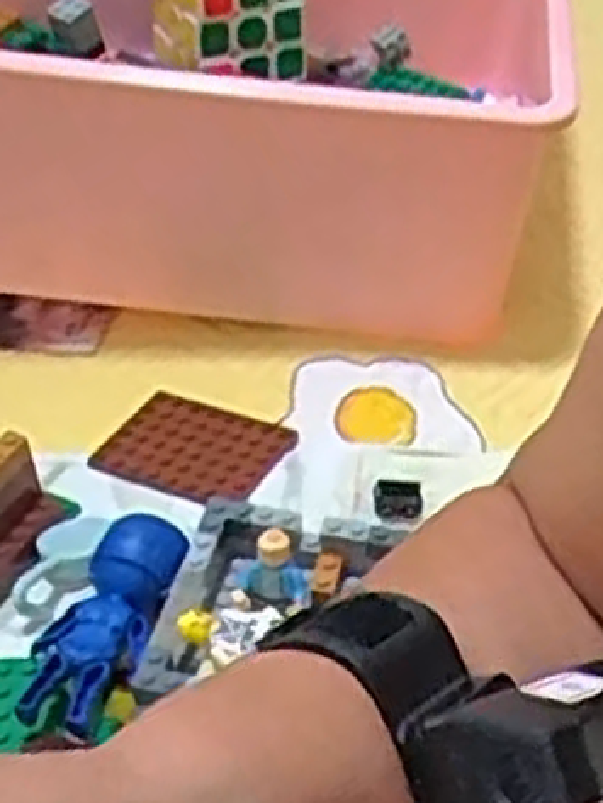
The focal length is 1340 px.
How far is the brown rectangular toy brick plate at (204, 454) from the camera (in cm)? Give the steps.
Opposite edges: (88, 461), (296, 434)
Actual size ≈ 7.9 cm
Apparent size = √((296 - 88)² + (461 - 434)²) = 210 px
Depth = focal length · actual size / apparent size = 1340 · 7.9 / 210 = 50.4 cm
